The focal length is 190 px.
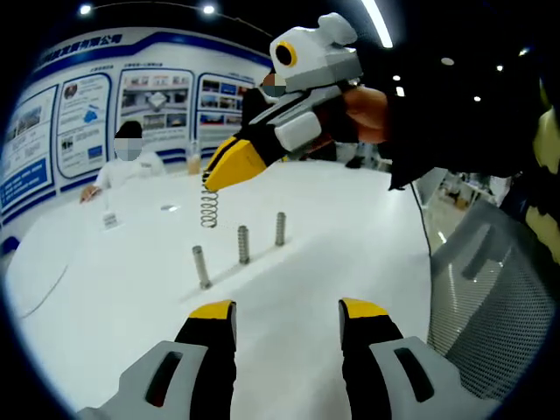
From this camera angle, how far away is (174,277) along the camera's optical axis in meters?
0.217

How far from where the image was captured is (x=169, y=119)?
1636 millimetres

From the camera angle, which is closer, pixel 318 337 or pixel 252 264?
pixel 318 337

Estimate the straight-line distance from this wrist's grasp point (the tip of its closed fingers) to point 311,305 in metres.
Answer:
0.101

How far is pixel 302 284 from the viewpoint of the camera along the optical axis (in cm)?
23.3

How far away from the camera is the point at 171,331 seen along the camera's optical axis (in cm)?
14.1

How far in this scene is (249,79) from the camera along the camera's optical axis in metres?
2.263

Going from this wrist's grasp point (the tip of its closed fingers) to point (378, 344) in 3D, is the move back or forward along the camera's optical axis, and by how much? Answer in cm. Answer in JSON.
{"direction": "back", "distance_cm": 6.1}

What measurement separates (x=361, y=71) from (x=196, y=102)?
7.929ft

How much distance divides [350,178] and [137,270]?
1.017 meters

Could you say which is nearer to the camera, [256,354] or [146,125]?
[256,354]

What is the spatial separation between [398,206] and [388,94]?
21.39 inches

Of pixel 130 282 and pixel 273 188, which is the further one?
pixel 273 188

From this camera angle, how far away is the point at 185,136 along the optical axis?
75.09 inches

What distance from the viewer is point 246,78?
2210 millimetres

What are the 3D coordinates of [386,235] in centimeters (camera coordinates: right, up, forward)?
(22.9, -4.6, 37.0)

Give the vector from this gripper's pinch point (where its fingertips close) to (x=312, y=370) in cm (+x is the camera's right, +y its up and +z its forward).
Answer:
(2.2, -8.1, 0.7)

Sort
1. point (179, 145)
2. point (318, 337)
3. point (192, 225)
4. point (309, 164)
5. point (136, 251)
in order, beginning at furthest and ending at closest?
point (179, 145) > point (309, 164) > point (192, 225) > point (136, 251) > point (318, 337)

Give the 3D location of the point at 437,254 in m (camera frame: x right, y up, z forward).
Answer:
(0.307, -0.078, 0.271)

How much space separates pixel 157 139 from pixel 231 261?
213.4 centimetres

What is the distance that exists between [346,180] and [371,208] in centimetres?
43.2

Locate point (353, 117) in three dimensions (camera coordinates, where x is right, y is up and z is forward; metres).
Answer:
(0.067, 0.094, 0.152)

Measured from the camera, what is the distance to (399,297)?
20.3cm

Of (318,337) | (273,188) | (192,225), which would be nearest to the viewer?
(318,337)

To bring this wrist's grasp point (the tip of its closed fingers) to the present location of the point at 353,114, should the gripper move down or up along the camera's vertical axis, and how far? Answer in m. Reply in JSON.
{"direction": "up", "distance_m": 0.152}

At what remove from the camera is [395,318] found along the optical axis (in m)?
0.171

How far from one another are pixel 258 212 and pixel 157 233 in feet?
0.797
